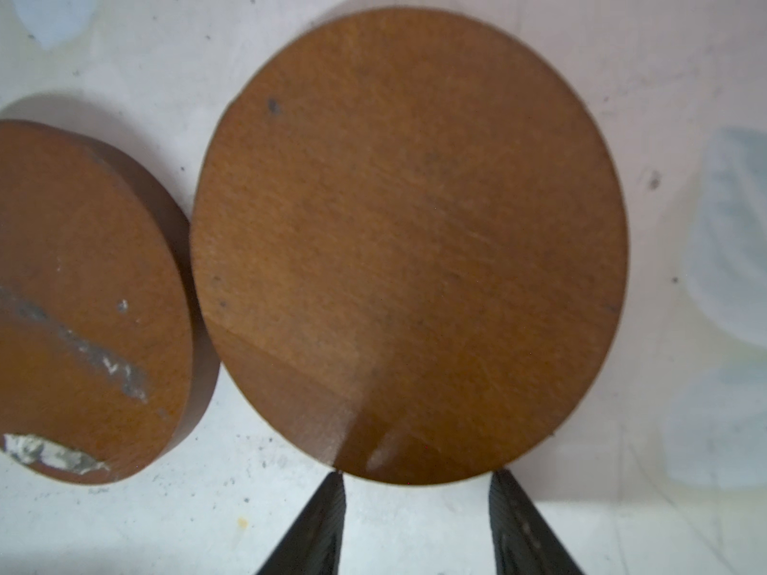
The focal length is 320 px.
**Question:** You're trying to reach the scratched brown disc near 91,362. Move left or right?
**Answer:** Left

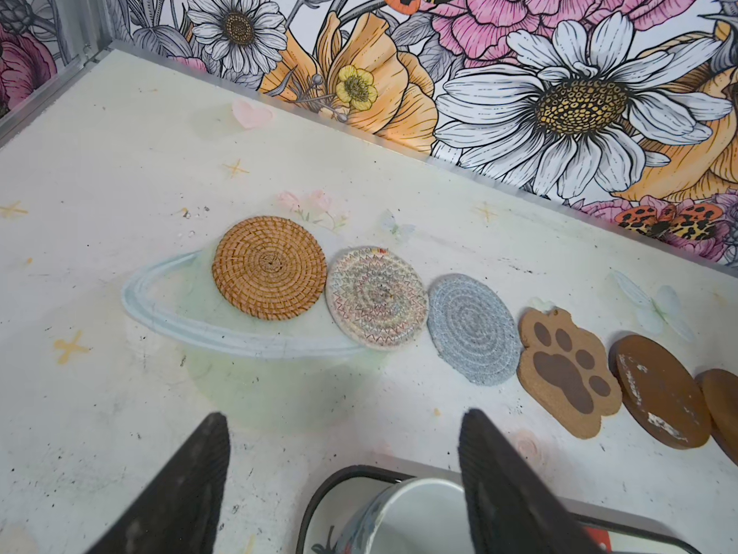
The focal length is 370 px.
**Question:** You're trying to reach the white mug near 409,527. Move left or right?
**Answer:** Right

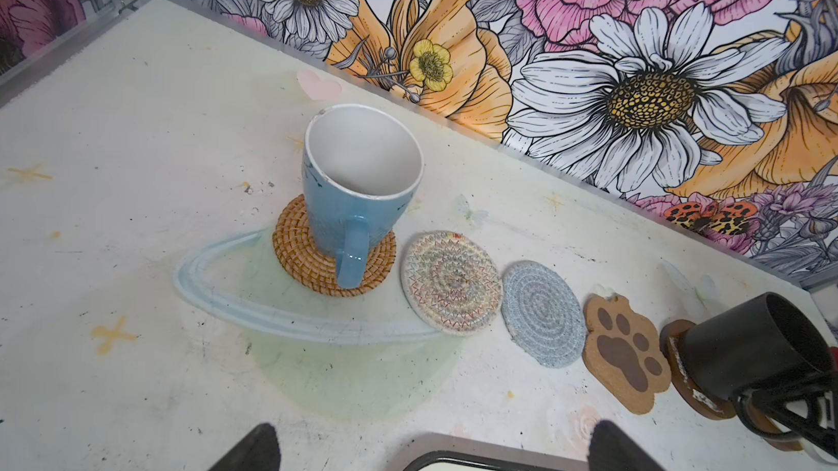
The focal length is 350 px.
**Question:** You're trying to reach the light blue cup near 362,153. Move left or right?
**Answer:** Left

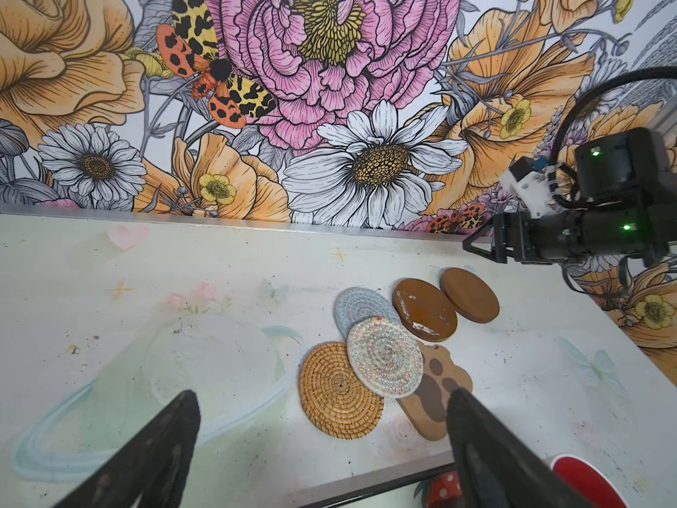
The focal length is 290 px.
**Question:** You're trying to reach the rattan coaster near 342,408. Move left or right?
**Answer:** Right

